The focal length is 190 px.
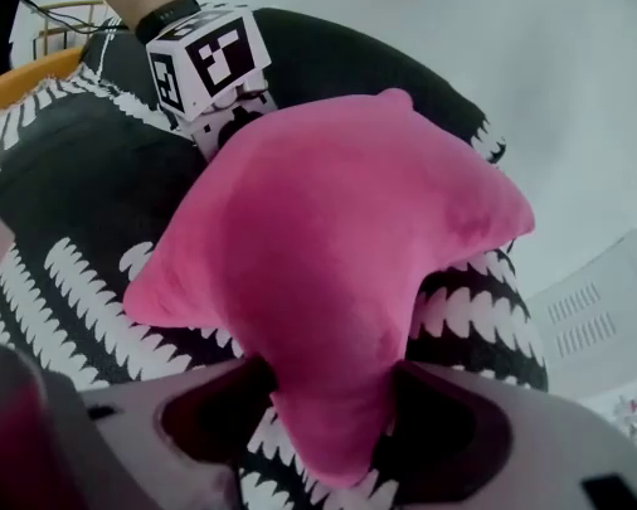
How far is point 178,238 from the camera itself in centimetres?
9.1

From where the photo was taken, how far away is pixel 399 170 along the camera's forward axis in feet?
0.260

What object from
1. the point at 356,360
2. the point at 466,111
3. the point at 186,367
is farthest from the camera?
the point at 466,111

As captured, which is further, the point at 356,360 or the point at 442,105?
the point at 442,105

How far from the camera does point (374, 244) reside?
76mm

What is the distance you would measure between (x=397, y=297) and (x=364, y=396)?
0.046 metres

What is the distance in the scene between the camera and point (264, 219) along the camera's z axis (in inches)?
3.02

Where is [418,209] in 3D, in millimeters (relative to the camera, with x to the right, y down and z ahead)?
(45, -21, 80)

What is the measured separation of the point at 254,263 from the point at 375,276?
5.0 cm

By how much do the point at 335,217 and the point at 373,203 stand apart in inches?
0.69

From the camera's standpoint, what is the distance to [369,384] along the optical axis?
6.9cm

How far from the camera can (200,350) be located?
0.132 metres

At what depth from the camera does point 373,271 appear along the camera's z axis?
74 millimetres

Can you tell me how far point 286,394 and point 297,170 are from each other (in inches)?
3.98

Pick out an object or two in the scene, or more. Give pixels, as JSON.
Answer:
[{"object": "white slotted container", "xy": [622, 314]}]

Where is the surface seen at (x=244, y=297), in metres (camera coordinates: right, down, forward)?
(-0.032, 0.018, 0.080)

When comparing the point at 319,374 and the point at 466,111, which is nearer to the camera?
the point at 319,374

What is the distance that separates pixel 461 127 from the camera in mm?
188
